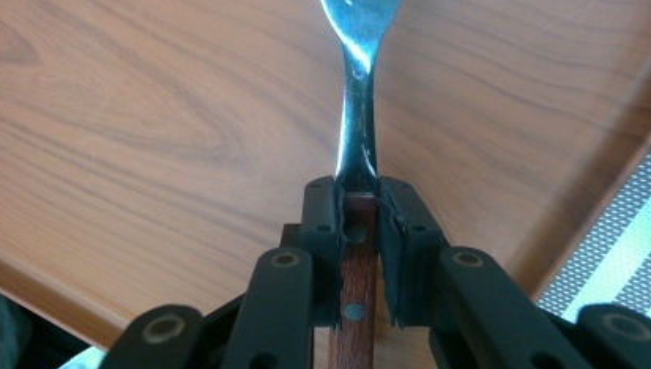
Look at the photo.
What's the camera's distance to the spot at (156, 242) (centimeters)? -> Maybe 16.2 centimeters.
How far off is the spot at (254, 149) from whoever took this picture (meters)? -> 0.142 meters, roughly.
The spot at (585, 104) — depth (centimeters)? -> It's about 11.3 centimeters away.
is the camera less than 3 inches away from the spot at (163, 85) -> no
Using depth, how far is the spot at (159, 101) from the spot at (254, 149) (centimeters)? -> Estimated: 4.7 centimeters.
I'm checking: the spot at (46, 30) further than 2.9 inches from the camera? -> yes
